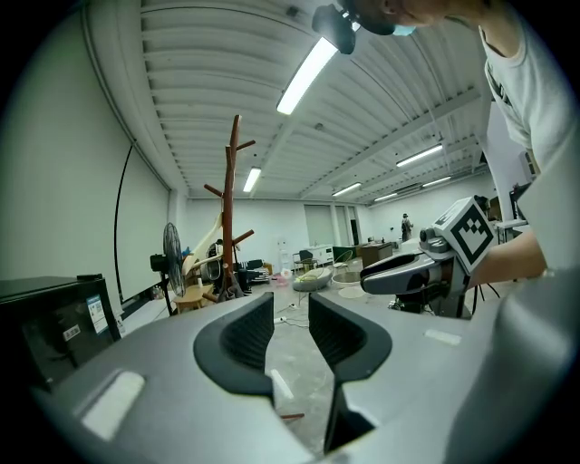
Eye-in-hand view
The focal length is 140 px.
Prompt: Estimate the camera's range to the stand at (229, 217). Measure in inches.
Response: 17.7 inches

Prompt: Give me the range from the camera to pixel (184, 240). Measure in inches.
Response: 114.9 inches

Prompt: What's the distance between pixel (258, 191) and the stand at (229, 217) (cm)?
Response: 407.1 centimeters

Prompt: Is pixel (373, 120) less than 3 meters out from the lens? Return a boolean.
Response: True

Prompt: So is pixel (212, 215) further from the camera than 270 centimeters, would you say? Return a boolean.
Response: True

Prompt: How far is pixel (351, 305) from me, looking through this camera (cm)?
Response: 7.2 centimeters

